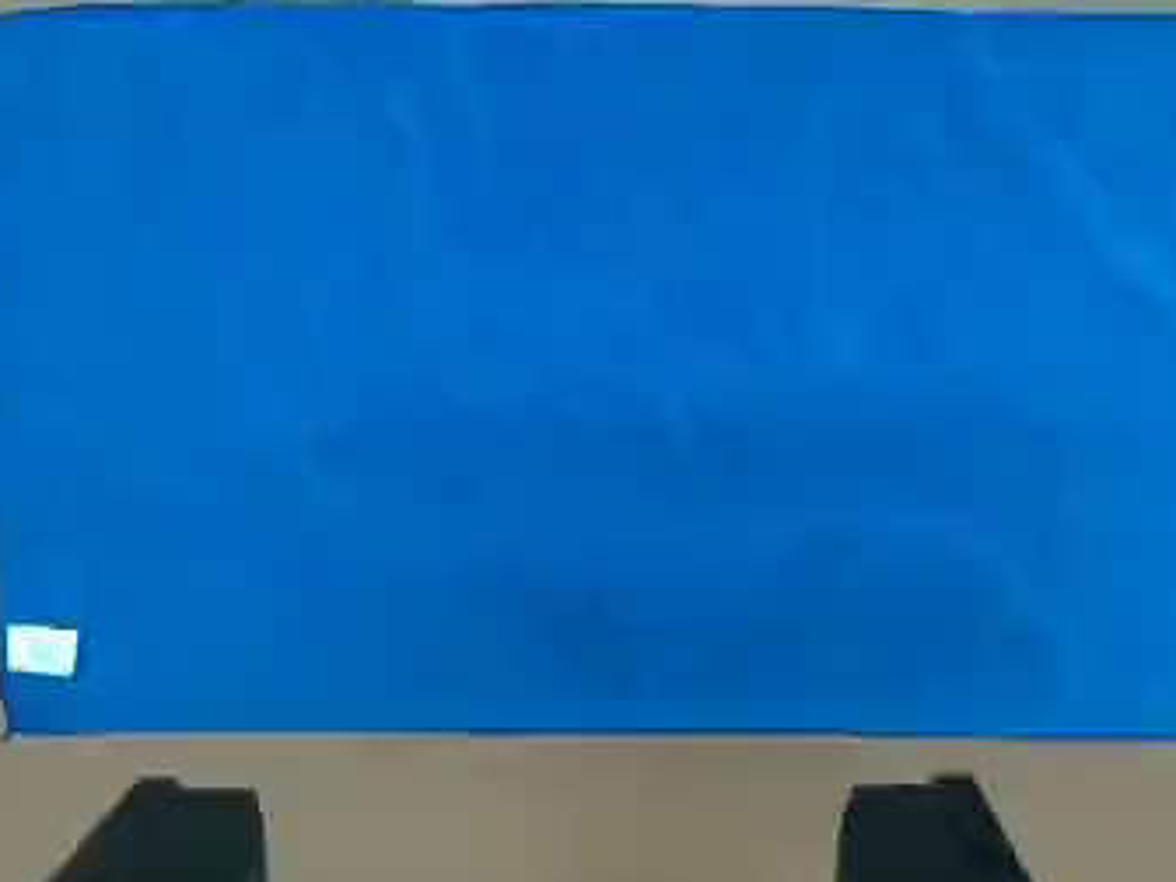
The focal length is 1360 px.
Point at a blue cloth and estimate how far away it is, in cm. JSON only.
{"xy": [463, 365], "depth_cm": 62.8}
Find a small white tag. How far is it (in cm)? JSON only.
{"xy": [33, 645], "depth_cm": 65.1}
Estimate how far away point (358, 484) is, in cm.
63.8
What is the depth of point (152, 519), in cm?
64.1
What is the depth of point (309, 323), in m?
0.625
